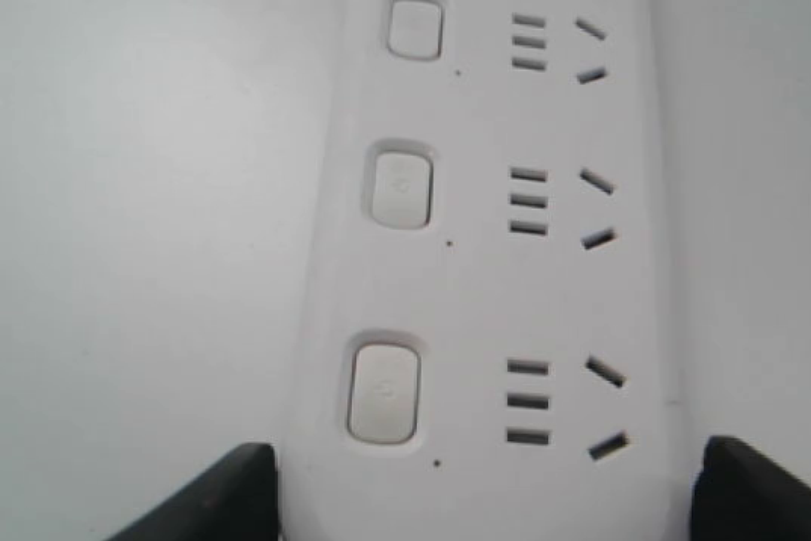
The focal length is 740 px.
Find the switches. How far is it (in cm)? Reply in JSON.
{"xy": [382, 389], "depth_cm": 11.7}
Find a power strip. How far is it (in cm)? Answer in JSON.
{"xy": [499, 301], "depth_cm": 12.6}
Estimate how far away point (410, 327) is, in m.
0.122
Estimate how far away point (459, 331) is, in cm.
12.3
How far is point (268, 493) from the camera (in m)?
0.110
